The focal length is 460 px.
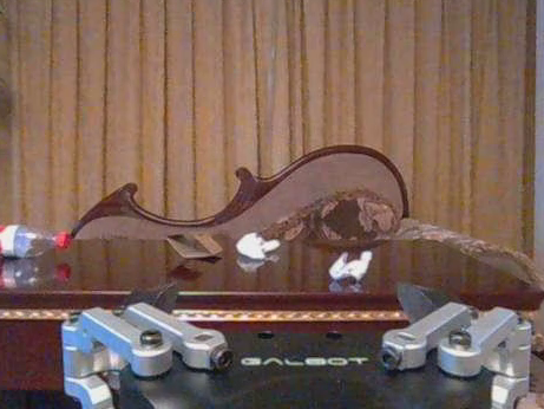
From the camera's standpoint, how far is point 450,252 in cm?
94.8

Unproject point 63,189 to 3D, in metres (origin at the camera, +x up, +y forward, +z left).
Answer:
(0.090, 2.768, 1.262)

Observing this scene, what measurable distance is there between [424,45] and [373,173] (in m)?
1.048

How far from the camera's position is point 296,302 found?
0.662 metres

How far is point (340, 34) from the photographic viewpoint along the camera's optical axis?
272.8 cm

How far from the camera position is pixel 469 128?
9.059 feet

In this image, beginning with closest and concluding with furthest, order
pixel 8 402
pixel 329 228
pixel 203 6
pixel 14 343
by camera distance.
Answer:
pixel 14 343
pixel 8 402
pixel 329 228
pixel 203 6

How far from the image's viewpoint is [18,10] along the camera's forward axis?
2664mm

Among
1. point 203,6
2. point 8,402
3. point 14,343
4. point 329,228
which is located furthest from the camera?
point 203,6

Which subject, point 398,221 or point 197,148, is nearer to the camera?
point 398,221

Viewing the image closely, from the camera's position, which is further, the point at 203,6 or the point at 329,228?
the point at 203,6

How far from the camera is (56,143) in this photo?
2.738m

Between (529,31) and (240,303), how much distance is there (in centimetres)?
287.4

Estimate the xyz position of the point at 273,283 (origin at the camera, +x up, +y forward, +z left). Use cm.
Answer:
(-11.9, 71.2, -0.2)

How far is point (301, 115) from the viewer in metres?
2.756

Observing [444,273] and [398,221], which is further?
[398,221]

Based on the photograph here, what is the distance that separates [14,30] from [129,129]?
2.961 ft

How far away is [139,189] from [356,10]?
1.688 meters

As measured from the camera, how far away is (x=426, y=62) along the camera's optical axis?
2.752 meters

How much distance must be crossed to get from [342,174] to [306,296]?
1.597 metres

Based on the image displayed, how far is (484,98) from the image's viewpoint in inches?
109.21

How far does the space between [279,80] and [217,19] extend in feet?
1.689

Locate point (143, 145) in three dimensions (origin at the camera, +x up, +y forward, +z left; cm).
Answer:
(35.2, 274.5, 76.9)
